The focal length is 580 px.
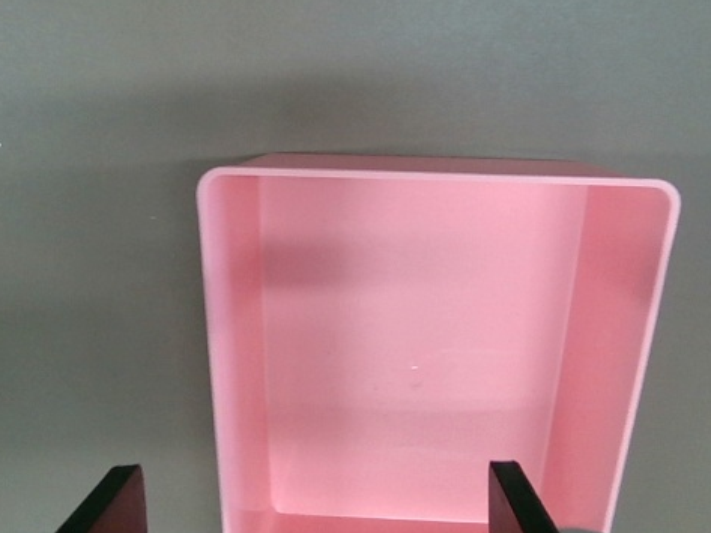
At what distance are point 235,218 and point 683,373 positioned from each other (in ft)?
1.109

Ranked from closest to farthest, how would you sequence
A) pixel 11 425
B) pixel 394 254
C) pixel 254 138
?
pixel 254 138 → pixel 394 254 → pixel 11 425

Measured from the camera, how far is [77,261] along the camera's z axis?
413 millimetres

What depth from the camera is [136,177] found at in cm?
39.0

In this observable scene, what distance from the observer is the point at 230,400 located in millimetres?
357

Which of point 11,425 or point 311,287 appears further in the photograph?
point 11,425

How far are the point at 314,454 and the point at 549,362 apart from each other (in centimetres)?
19.6

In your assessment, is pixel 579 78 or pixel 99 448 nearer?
pixel 579 78

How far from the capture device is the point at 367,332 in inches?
16.73

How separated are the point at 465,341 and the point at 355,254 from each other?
0.103 m

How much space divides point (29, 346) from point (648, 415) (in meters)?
0.471

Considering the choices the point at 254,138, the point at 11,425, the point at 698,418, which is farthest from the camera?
the point at 11,425

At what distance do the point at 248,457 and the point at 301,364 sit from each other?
0.248ft

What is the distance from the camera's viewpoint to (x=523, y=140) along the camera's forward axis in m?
0.371

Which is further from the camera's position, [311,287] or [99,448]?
[99,448]

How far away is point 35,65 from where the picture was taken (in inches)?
14.46

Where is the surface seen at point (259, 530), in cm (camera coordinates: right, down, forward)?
(-7.5, 20.6, 45.3)

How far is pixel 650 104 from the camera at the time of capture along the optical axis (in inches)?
14.14

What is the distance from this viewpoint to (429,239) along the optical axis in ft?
1.303

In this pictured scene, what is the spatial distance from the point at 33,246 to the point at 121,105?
0.124 meters

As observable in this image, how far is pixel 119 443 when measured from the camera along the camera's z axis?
465 millimetres

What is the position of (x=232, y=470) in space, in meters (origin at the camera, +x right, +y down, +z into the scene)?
(-0.078, 0.130, 0.370)

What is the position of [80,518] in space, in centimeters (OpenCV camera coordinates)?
(-5.8, 5.3, 12.2)
